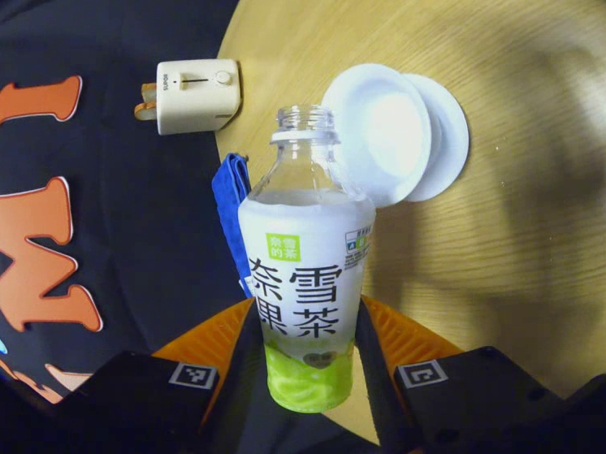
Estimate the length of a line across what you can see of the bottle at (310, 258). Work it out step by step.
Physical size ≈ 4.4 cm
Endpoints: (250, 268), (367, 249)
Size in the image = sqrt((367 - 250)^2 + (268 - 249)^2) = 119 px
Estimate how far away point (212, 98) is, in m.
0.384
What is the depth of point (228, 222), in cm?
51.6
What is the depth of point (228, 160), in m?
0.465
